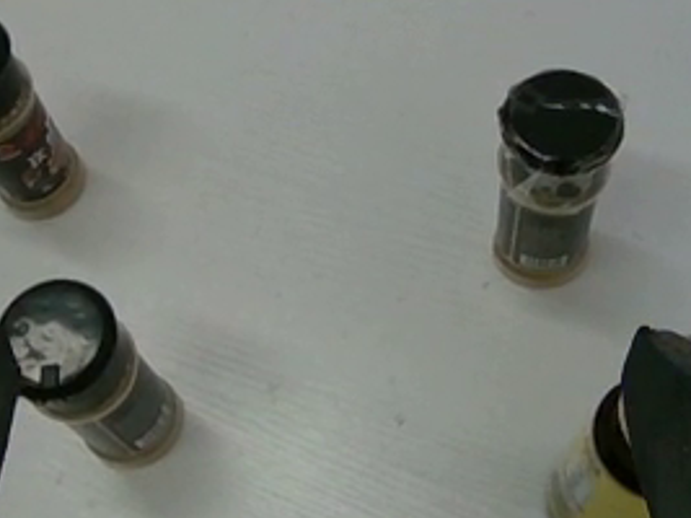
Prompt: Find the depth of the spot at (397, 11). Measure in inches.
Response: 19.3 inches

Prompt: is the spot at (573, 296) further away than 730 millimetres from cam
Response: no

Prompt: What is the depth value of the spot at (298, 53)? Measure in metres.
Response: 0.484 metres

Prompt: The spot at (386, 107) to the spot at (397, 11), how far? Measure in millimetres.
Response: 55 millimetres

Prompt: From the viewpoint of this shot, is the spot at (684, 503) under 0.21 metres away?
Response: yes

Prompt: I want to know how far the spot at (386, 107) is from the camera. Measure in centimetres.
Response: 46.8 centimetres

